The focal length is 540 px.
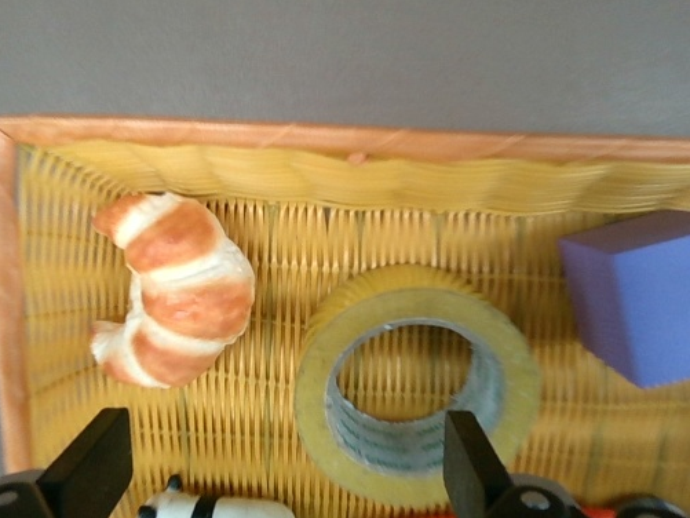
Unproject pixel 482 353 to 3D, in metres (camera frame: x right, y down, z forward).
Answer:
(0.066, 0.045, 0.261)

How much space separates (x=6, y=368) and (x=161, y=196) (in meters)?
0.105

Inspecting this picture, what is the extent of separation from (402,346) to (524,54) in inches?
6.56

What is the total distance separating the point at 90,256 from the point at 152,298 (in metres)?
0.054

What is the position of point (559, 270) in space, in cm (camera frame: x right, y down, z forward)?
(11.4, 0.6, 28.9)

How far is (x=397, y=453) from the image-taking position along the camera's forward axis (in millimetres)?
277

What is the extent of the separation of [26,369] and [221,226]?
11.3 cm

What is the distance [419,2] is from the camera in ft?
0.880

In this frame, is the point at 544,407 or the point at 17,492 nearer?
the point at 17,492

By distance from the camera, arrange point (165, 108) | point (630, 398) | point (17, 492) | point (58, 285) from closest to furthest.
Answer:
1. point (17, 492)
2. point (58, 285)
3. point (165, 108)
4. point (630, 398)

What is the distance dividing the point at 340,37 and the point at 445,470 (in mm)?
212

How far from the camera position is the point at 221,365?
297 mm

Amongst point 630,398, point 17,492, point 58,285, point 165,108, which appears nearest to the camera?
point 17,492

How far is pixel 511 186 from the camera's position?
0.250 m

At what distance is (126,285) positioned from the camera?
11.21 inches

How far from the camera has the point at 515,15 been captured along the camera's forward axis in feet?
0.885

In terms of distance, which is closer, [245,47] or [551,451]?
[245,47]

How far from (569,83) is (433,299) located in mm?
137

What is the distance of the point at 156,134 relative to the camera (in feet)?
0.720

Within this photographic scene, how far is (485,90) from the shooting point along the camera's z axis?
0.277 m

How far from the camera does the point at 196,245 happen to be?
0.800 ft

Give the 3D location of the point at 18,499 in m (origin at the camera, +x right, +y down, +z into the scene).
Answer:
(-0.064, 0.047, 0.103)

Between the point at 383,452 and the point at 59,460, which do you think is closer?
the point at 59,460
